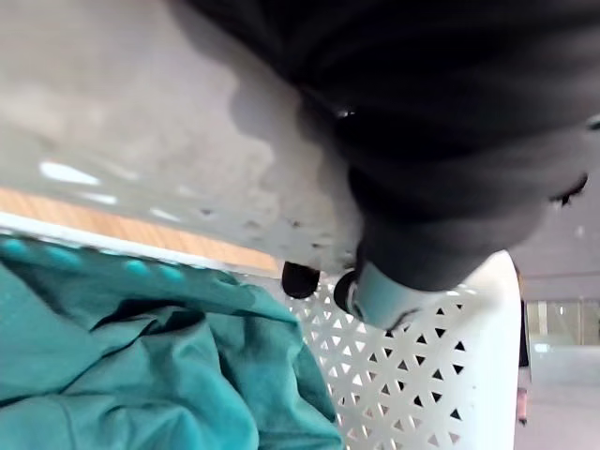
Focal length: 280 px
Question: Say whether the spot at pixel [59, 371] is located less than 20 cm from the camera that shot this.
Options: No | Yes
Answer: Yes

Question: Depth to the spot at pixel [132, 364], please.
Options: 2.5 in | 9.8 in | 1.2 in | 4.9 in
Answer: 4.9 in

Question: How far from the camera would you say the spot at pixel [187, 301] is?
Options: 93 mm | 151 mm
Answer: 151 mm

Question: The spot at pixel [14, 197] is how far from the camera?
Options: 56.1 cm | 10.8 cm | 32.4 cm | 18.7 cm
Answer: 10.8 cm

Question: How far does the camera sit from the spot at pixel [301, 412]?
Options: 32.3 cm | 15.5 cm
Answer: 15.5 cm

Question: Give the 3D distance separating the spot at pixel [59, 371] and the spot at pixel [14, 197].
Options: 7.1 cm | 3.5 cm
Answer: 7.1 cm

